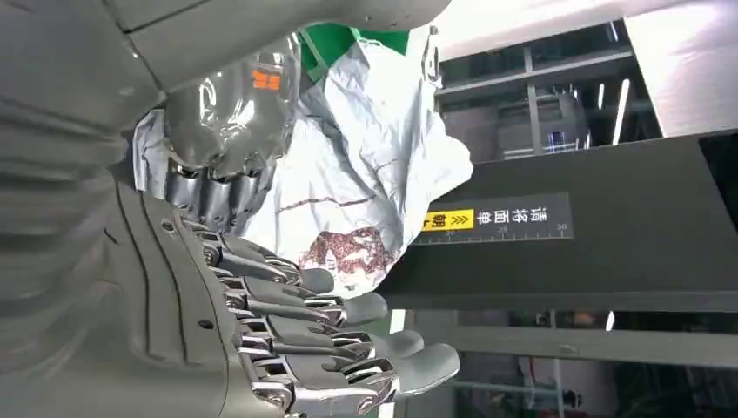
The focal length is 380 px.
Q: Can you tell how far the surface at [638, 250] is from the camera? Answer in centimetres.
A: 29.2 centimetres
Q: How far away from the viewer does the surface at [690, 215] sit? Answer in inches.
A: 11.5 inches
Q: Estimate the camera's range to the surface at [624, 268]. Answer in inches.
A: 11.3 inches
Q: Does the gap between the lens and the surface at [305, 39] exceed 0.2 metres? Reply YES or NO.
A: YES
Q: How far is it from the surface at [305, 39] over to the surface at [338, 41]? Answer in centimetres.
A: 4.3 centimetres
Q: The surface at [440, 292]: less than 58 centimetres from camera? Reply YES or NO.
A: YES
